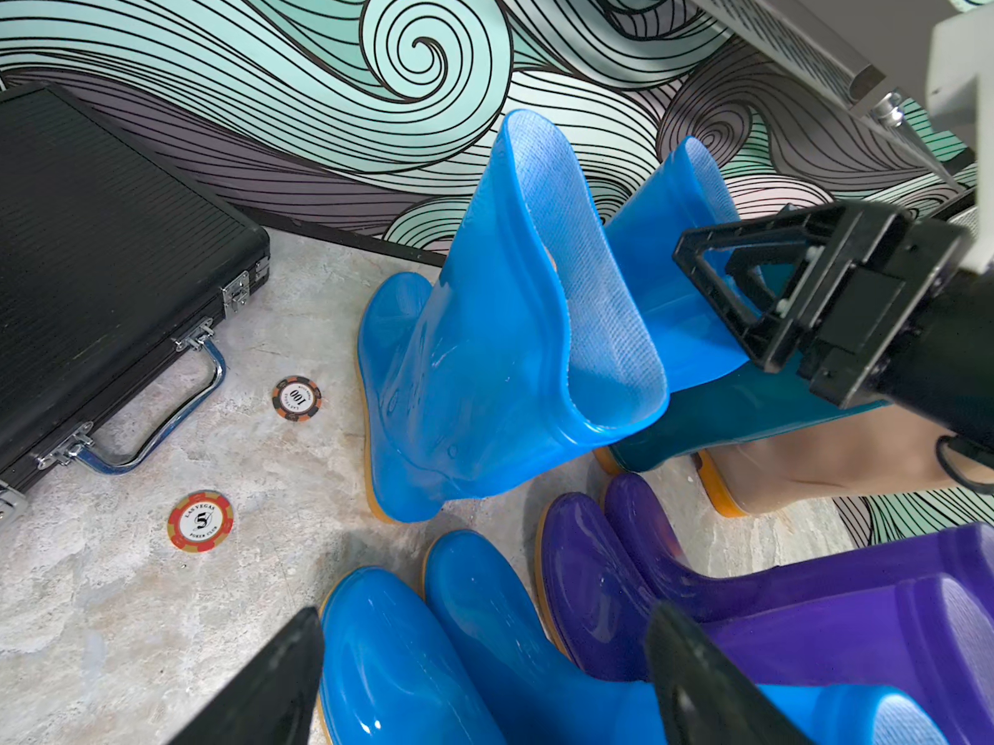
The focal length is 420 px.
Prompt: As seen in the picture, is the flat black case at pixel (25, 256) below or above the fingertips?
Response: above

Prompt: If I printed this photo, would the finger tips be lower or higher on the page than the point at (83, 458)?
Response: lower

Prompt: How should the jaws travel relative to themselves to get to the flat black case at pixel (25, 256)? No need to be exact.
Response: 12 inches to the left / 1 inch up / 9 inches forward

